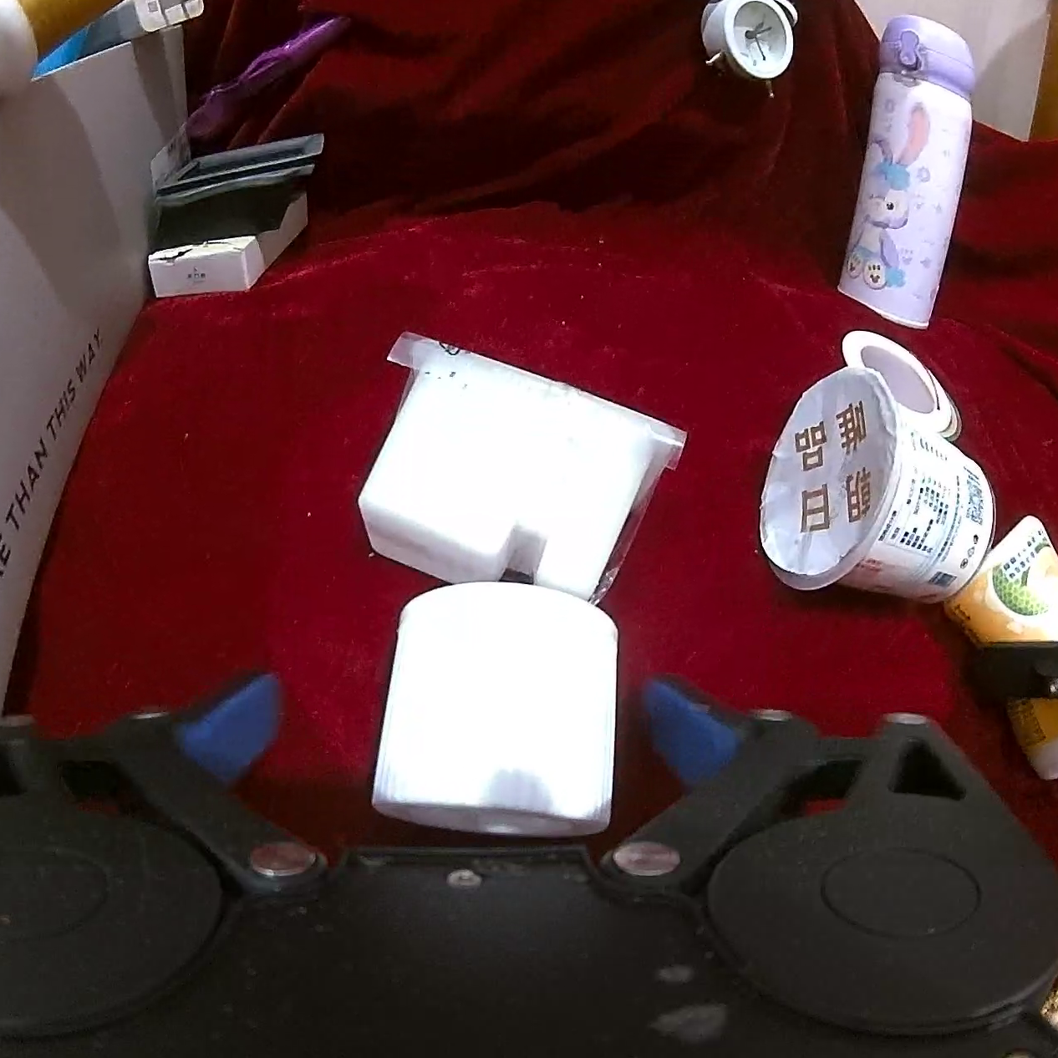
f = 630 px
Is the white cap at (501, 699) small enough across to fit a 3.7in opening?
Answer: yes
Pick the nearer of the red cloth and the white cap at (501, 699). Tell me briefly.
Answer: The white cap sits closer.
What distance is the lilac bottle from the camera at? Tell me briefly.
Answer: 9.8in or so.
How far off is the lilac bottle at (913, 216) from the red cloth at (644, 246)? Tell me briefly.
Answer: It's about 6.4in.
